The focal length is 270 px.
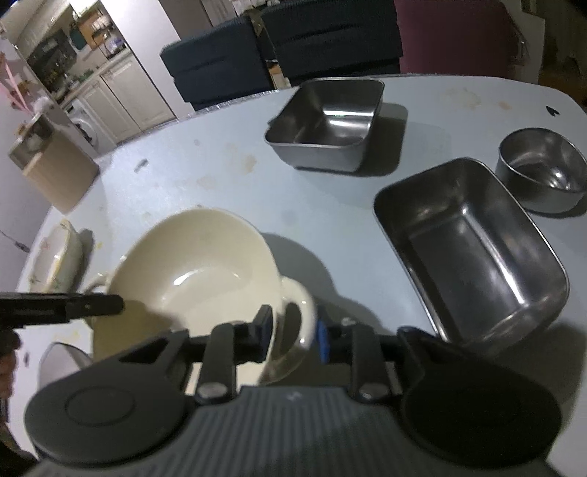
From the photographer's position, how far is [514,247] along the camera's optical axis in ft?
0.51

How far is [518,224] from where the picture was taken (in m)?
0.15

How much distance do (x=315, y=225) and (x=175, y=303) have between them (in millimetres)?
142

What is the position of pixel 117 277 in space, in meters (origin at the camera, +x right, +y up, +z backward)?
(-0.150, -0.024, -0.197)

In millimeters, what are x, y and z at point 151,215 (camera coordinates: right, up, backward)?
(-193, 46, -331)

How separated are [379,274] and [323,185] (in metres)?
0.11

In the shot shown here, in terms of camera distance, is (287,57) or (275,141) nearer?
(275,141)

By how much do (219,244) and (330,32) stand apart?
29.29 inches

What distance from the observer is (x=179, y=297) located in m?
0.22

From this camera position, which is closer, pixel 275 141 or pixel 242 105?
pixel 275 141

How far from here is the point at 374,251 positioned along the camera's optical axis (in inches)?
8.49

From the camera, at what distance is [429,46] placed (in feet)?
3.41

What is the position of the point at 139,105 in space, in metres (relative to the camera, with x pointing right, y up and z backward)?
(-1.398, 1.294, -1.918)

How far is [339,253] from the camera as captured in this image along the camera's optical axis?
0.735ft

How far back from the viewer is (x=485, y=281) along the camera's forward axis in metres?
0.17

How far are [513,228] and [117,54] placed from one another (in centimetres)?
258.8

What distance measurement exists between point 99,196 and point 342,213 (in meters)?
0.47

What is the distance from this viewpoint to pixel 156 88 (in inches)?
69.65

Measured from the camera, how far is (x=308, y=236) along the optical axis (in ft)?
0.79

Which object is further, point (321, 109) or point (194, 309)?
point (321, 109)

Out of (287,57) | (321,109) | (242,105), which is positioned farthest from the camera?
(287,57)

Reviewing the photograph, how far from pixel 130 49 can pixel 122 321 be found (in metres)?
2.31

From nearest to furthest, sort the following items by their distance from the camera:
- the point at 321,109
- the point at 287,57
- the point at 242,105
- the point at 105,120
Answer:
1. the point at 321,109
2. the point at 242,105
3. the point at 287,57
4. the point at 105,120
